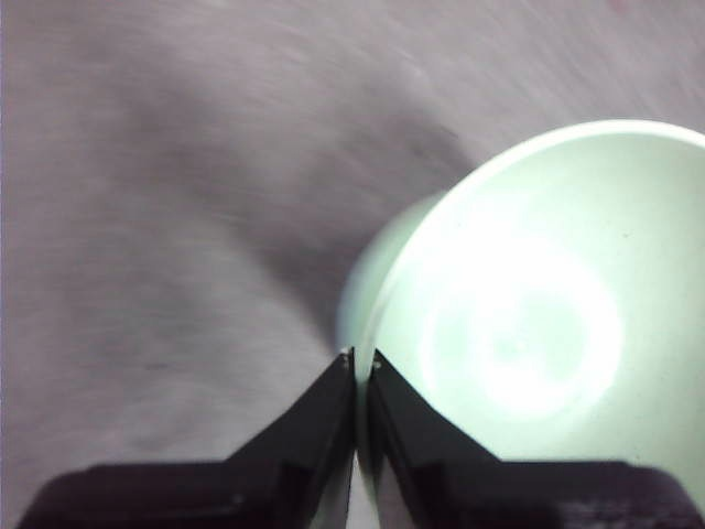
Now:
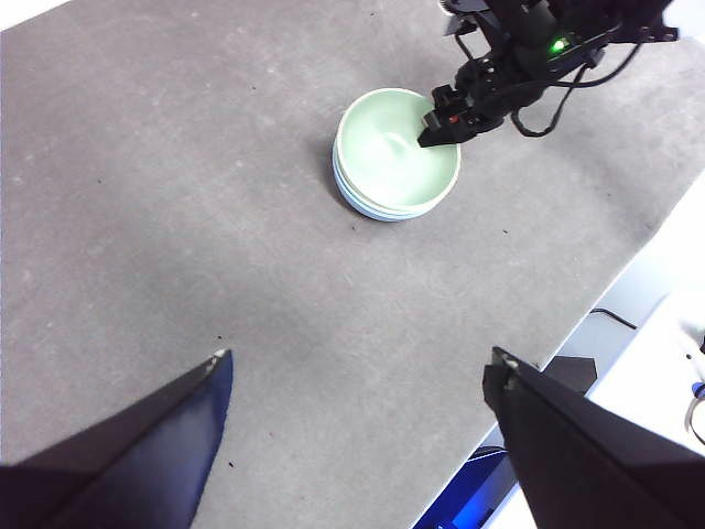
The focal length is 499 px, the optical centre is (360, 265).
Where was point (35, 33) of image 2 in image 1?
out of view
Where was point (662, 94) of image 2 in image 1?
out of view
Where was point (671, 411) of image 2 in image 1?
out of view
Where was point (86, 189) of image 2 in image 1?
out of view
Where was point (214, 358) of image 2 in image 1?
on the gripper
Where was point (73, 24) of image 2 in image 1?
out of view
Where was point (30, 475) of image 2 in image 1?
on the gripper
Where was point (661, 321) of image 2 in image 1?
out of view
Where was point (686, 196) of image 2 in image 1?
out of view
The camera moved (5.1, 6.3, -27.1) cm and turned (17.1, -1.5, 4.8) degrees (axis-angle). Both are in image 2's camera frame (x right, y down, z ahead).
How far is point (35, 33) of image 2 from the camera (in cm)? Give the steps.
In image 1: out of view, so can't triangulate
Depth by eye: about 67.5 cm
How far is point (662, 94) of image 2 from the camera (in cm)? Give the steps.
In image 1: out of view, so can't triangulate
Depth by eye: about 74.4 cm
